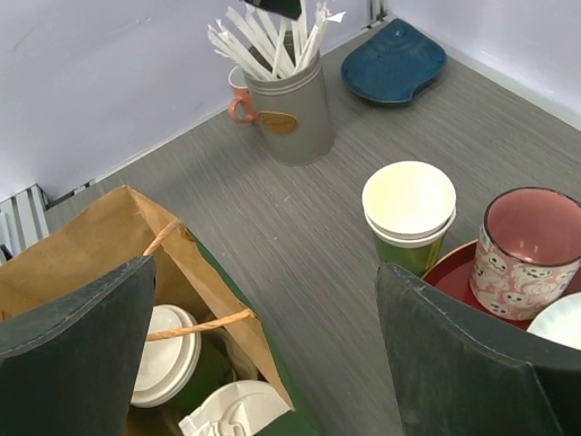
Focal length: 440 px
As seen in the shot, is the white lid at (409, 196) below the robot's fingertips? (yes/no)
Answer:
No.
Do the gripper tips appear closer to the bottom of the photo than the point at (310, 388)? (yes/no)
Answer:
No.
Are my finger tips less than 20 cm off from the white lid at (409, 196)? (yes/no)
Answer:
no
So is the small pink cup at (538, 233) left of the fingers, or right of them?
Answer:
right
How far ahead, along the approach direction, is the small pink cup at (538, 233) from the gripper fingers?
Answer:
That'd be 15.8 cm.
